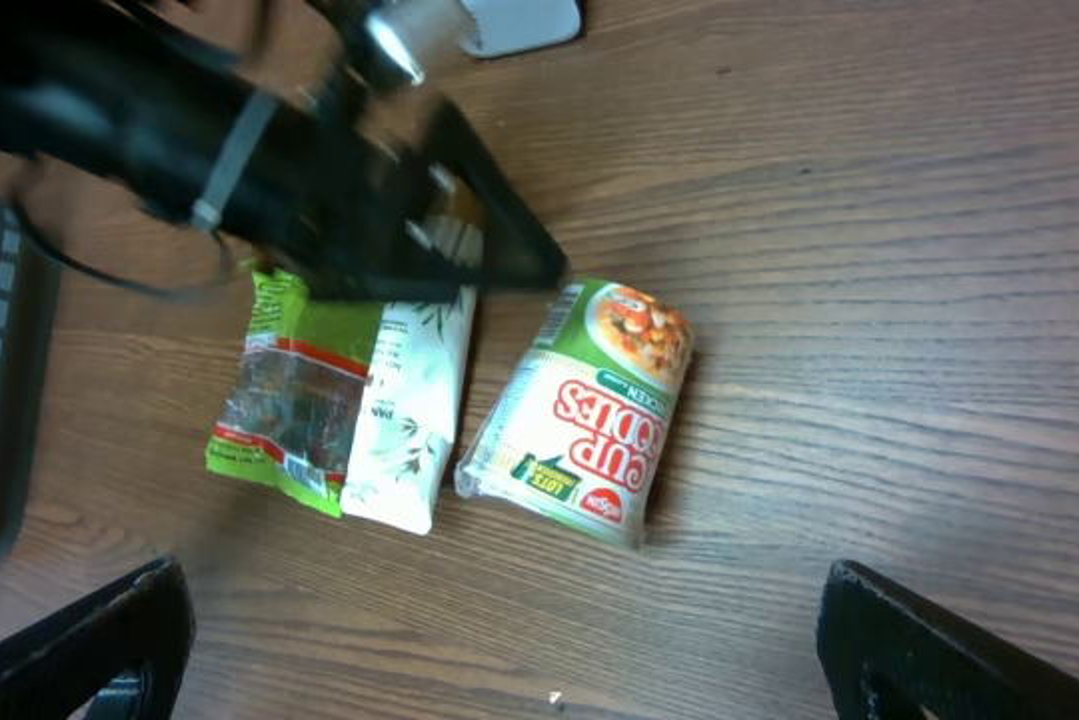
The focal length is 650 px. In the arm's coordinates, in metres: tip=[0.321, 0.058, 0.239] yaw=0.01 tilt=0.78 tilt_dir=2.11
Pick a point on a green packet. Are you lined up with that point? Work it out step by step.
Green packet: at (278, 447)
Going straight down, the gripper lands at: (733, 533)
Error right in the image ~ -0.277 m
Error up in the image ~ 0.048 m
Image right, in the arm's axes = (cos(yaw), sin(yaw)) = (cos(0.01), sin(0.01)) = (1.000, 0.010)
Image up, in the arm's axes = (-sin(yaw), cos(yaw)) = (-0.010, 1.000)
Move = error right * image right + error up * image up = -0.277 * (1.000, 0.010) + 0.048 * (-0.010, 1.000) = (-0.277, 0.045) m
Goal = tip + move = (0.321, 0.058) + (-0.277, 0.045) = (0.044, 0.103) m
Length of the move = sqrt((-0.277)**2 + 0.045**2) = 0.281 m
Lined up (within 0.02 m)? 0.281 >= 0.02, so no
